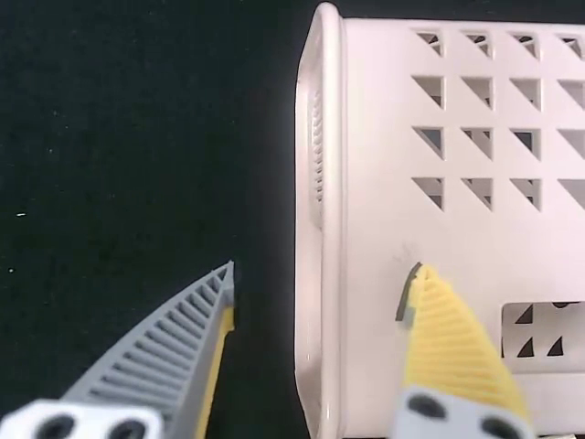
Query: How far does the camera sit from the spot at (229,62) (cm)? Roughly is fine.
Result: Estimated at 20 centimeters.
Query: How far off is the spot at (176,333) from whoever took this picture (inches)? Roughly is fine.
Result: It's roughly 4 inches from the lens.
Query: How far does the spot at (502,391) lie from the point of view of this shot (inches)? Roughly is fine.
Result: It's 3 inches away.
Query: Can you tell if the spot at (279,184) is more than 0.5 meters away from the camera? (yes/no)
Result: No.
